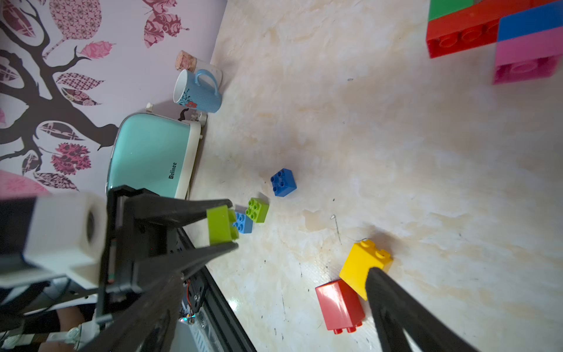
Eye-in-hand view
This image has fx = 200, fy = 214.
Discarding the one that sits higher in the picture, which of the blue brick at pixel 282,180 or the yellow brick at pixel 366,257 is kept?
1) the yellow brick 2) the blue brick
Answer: 1
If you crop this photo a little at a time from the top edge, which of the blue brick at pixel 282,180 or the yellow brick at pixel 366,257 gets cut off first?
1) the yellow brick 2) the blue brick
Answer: 2
